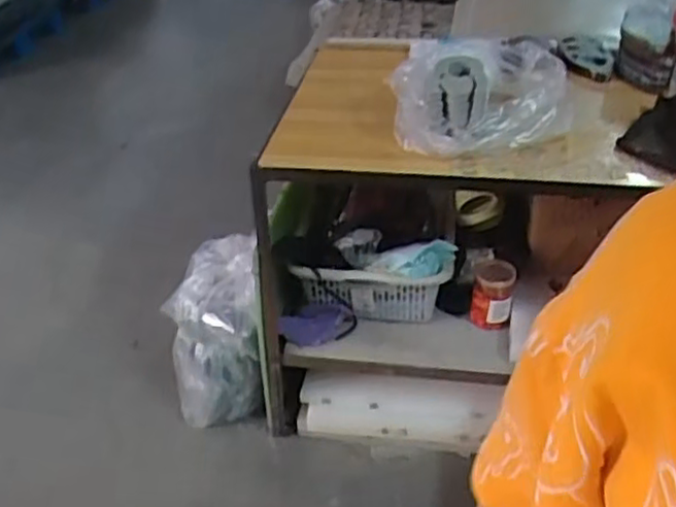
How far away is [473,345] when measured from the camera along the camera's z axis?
166.9 centimetres

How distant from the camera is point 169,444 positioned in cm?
177.3

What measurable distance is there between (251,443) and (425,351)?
1.563ft

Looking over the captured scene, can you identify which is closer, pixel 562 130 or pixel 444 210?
pixel 562 130

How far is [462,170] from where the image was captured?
1.389 m

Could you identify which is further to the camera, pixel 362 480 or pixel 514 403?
pixel 362 480

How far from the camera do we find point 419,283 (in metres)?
1.628

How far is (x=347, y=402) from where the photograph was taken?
171.7 cm

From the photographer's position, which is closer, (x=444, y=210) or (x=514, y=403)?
(x=514, y=403)

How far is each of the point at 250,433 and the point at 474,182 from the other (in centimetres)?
83.4

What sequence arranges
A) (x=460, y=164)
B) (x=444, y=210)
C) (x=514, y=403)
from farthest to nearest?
(x=444, y=210), (x=460, y=164), (x=514, y=403)

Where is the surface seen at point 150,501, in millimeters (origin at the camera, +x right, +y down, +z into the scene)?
(-415, 550, 1643)

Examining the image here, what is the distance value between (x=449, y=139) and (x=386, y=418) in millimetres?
690

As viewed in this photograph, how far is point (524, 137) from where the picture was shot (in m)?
1.393

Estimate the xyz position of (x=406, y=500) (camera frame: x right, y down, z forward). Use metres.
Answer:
(0.150, 0.539, 1.615)

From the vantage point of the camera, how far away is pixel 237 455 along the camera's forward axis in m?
1.747

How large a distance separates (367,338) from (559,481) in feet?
4.605

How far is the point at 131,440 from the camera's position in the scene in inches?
69.76

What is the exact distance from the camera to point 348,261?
167.7 centimetres

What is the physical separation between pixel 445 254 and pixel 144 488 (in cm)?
86.1

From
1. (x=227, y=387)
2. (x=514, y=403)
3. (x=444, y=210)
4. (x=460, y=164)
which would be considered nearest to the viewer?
(x=514, y=403)

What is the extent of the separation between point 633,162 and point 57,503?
1441 mm

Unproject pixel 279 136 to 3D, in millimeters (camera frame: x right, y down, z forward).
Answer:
(-120, -241, 1528)
